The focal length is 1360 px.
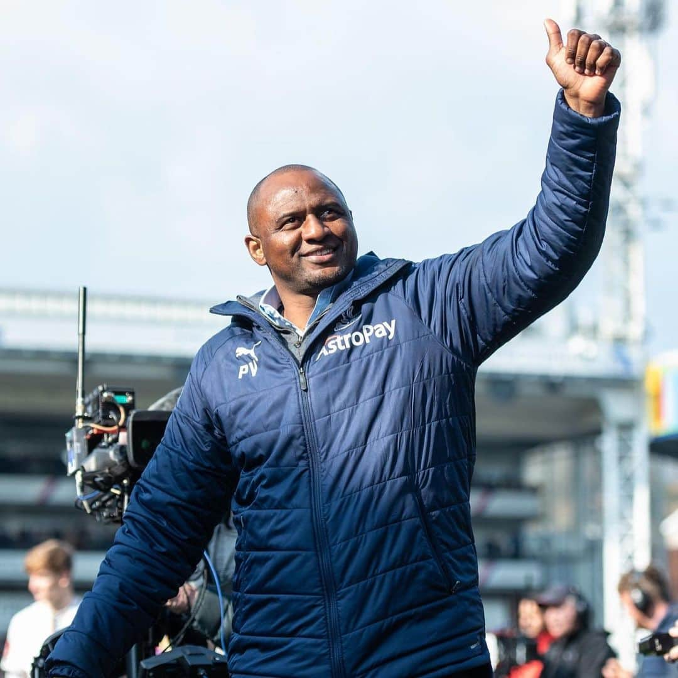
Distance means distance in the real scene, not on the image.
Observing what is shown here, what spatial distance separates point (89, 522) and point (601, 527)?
1234 cm

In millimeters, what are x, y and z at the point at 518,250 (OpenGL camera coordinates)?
(351, 173, -2654)

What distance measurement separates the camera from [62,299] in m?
25.8

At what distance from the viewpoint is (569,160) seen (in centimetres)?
253

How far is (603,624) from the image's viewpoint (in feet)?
91.2

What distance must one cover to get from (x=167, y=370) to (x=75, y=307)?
2162 mm

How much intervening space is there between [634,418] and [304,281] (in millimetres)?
24528

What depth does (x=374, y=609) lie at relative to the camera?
103 inches

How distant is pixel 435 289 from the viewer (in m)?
2.82

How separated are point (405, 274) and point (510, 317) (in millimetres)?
296

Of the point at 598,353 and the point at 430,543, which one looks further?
the point at 598,353

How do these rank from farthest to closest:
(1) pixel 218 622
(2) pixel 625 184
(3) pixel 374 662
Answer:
(2) pixel 625 184
(1) pixel 218 622
(3) pixel 374 662

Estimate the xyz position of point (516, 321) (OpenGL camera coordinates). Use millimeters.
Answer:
(356, 35, -2732)

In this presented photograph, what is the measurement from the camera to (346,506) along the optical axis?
266cm

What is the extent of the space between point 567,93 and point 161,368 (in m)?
23.9

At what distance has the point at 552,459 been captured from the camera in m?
36.9

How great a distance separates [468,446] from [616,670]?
400cm

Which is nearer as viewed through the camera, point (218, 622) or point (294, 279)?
point (294, 279)

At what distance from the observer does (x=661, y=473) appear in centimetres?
3192

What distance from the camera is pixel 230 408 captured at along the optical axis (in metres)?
2.89

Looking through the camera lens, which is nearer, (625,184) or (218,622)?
(218,622)

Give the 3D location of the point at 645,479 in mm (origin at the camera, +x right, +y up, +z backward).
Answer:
(5699, -2625, -25344)

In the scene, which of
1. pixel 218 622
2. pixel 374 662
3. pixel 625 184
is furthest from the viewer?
pixel 625 184
